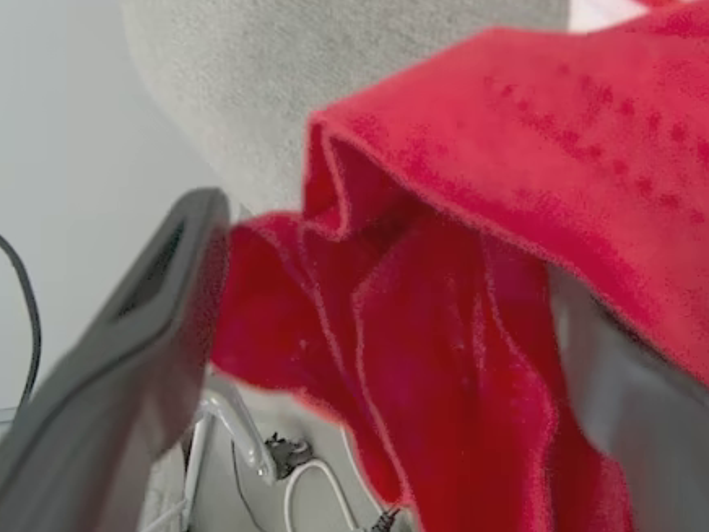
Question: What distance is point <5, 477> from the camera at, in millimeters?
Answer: about 70 mm

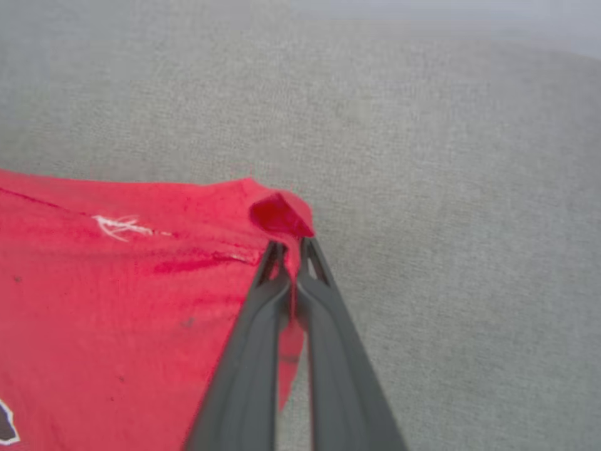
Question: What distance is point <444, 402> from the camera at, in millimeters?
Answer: about 196 mm

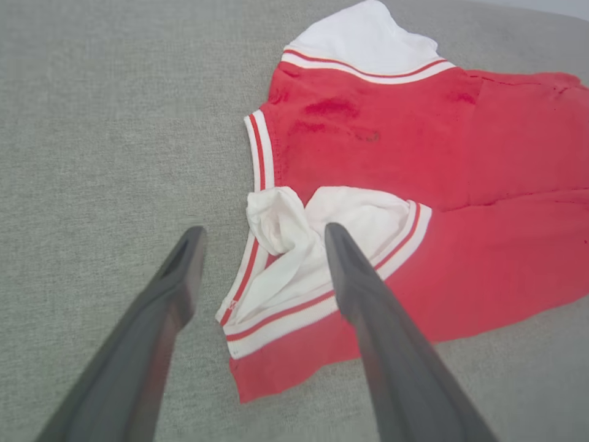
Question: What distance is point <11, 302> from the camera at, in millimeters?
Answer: about 162 mm

